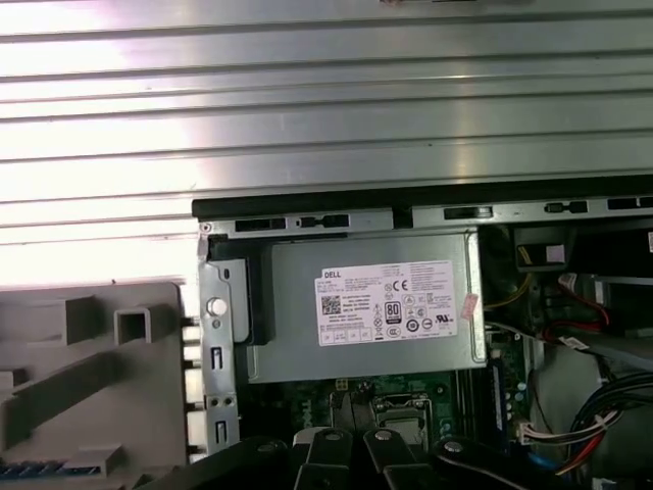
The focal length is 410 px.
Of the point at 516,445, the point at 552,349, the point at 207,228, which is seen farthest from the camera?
the point at 552,349

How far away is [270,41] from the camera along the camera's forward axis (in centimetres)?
38.5

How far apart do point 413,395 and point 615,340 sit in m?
0.164

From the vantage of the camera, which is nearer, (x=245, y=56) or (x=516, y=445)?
(x=516, y=445)

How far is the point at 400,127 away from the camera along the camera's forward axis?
38.6 cm

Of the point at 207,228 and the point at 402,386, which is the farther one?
the point at 402,386

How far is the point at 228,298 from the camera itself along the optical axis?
210 mm

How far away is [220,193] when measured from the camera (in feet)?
1.248

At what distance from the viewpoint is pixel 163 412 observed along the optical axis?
0.368 meters

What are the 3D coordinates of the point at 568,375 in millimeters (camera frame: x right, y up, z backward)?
(234, -120, -384)

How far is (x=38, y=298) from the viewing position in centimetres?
36.8

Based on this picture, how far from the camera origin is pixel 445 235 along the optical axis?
22.5 centimetres

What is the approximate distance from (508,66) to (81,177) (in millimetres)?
423

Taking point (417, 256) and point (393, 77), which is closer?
point (417, 256)

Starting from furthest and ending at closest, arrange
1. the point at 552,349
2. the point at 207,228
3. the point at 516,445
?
the point at 552,349
the point at 516,445
the point at 207,228

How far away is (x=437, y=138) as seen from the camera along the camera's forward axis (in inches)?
15.20

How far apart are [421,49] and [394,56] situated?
28 millimetres

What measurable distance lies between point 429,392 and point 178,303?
24.4cm

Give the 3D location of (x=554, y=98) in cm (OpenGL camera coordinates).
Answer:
(22.3, 14.8, -38.9)

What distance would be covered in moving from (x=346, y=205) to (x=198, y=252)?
0.268 feet

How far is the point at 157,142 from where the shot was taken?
1.251 feet

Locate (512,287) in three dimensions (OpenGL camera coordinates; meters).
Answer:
(0.158, -0.031, -0.338)

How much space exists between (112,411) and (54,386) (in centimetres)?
9.6
